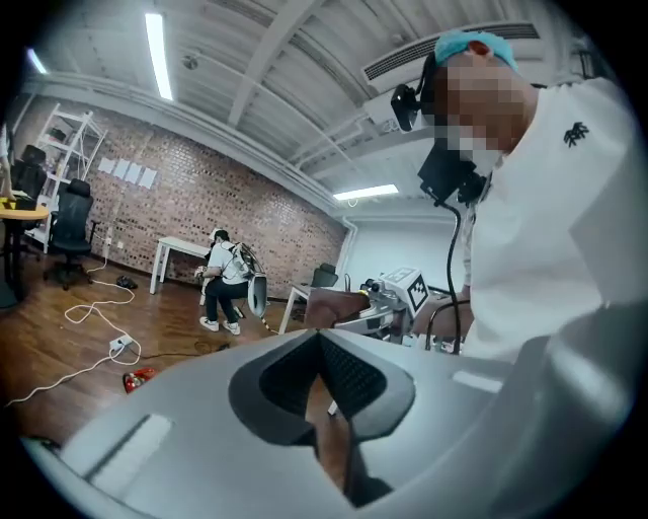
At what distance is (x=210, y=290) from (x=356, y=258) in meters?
2.723

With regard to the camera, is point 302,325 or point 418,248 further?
point 418,248

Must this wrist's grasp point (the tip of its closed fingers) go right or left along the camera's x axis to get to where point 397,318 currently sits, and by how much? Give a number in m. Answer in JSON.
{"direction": "right", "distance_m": 0.109}

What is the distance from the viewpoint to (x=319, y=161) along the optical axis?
227.3 centimetres

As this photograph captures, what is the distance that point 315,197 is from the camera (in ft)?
9.527

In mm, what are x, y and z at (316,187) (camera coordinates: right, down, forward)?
(-104, -1216, 2479)

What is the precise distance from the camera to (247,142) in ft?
5.519

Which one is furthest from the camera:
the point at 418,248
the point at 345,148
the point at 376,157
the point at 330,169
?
the point at 418,248

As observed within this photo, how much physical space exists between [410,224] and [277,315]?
283.5cm

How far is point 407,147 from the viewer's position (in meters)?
1.233

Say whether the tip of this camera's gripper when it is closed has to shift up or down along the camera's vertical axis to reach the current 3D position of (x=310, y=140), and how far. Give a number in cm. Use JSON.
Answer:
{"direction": "up", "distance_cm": 169.8}

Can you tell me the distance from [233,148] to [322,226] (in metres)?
2.163

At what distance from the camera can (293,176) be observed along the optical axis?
2.261m

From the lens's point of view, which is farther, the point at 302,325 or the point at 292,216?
the point at 292,216

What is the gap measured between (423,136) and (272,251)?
2.595m

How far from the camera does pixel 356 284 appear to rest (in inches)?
121.92

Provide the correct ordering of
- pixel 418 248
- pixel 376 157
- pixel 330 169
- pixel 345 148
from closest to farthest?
1. pixel 376 157
2. pixel 345 148
3. pixel 330 169
4. pixel 418 248

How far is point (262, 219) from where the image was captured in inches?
93.83

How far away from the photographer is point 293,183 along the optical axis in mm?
2550

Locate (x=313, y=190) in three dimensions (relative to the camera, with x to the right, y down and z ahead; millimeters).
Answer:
(-164, -1225, 2619)

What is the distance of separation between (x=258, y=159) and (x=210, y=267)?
1.830m

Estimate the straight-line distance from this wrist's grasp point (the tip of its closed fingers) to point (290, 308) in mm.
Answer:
1687

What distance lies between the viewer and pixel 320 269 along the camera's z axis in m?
2.742

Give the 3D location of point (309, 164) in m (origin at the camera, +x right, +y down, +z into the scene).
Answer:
(-0.230, -1.634, 2.434)

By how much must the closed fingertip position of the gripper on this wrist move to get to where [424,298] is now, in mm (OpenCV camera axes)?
(165, 15, 117)

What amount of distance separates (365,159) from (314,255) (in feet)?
6.776
